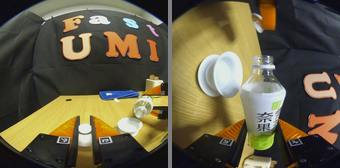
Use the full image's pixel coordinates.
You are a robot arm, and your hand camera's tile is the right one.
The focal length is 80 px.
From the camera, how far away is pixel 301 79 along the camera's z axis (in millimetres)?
551

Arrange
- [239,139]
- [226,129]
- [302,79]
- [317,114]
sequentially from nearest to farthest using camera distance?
1. [239,139]
2. [226,129]
3. [317,114]
4. [302,79]

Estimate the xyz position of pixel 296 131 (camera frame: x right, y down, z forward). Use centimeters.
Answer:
(5.4, 7.4, 8.1)

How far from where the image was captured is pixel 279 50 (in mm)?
681

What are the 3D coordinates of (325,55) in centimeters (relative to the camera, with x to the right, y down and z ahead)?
(74.1, -35.4, 56.6)

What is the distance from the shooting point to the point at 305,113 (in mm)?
422

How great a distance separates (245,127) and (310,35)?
40.52 inches

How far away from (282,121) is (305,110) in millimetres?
441

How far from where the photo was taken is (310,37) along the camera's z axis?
57.7cm

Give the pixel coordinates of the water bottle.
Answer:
(262, 103)

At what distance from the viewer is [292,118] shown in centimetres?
43.4

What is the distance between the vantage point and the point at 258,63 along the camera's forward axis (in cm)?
8.8

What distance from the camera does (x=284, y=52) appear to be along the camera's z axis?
65.6cm

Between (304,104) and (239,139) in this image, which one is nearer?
(239,139)

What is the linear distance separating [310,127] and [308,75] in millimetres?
441

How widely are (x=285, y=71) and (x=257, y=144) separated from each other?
619 millimetres

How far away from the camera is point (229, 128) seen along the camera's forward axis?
9.8 cm
